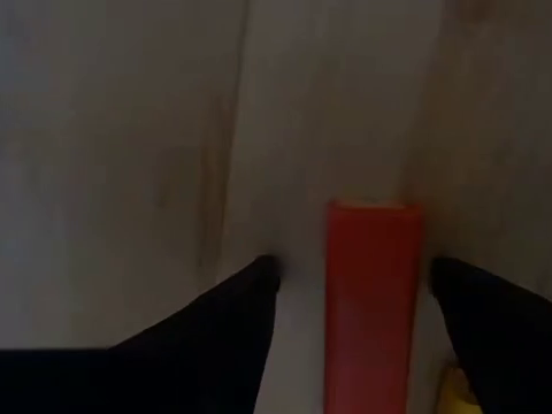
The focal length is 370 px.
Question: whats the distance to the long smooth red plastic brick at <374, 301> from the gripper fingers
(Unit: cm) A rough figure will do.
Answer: 2 centimeters.

